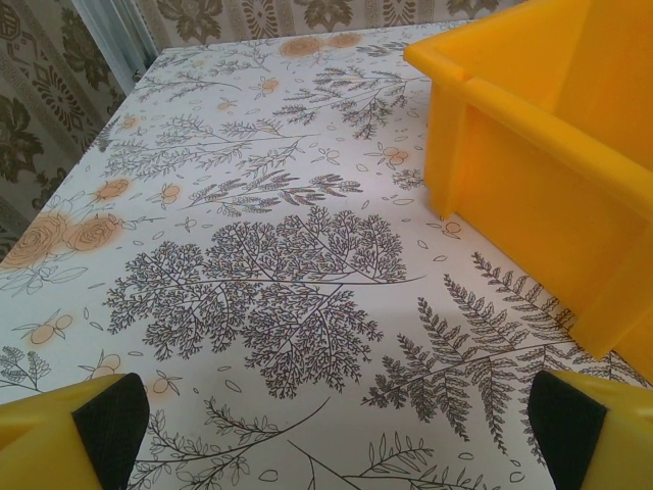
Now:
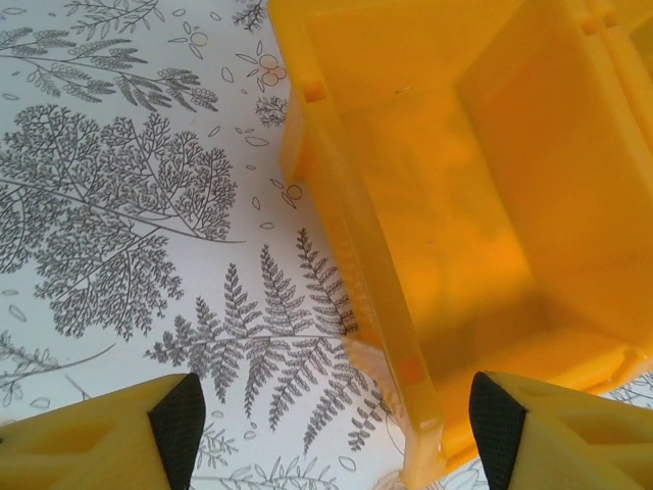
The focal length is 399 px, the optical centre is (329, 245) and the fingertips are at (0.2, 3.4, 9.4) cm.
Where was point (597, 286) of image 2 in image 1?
out of view
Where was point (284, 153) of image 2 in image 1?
[433, 192]
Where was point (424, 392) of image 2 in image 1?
out of view
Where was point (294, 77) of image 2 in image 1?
[441, 74]
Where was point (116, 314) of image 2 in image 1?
[324, 368]
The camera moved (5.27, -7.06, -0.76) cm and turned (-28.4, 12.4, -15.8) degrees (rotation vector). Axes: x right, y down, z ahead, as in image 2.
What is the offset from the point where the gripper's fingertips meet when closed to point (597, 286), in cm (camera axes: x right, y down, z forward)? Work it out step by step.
Same point in image 1: out of view, so can't triangulate
Depth by eye ≈ 17.6 cm
Right of the camera ≈ 12.0 cm
Down from the camera ≈ 1.8 cm
Offset = (right, down, depth) − fingertips = (12.0, 1.8, 17.6) − (0.2, 3.4, 9.4) = (11.8, -1.6, 8.2) cm
Would closing now pinch that exact spot? no
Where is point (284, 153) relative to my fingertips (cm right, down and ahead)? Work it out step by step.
Same point in image 1: (433, 192)
Lens distortion: small
Without the rotation = (433, 192) rotated by (28.4, -12.4, 15.8) degrees = (397, -8)
Parallax in y = -8 − 153 = -161 px
Pixels from centre = -8 − 245 = -253 px
Depth = (focal length × move down − pixels from centre × move ahead) / parallax = (399 × (-7.06) − (-253) × (-0.76)) / (-161) = (-2816.94 − 192.28) / (-161) = -3009.22 / (-161) = 18.7 cm
Right of the camera = (x − centre x) × depth / focal length = (284 − 329) × 18.7 / 399 = -2.1 cm
Down from the camera = (y − centre y) × depth / focal length = (153 − 245) × 18.7 / 399 = -4.3 cm
Offset = (right, down, depth) − fingertips = (-2.1, -4.3, 18.7) − (0.2, 3.4, 9.4) = (-2.3, -7.7, 9.3) cm
Would closing now pinch that exact spot? no
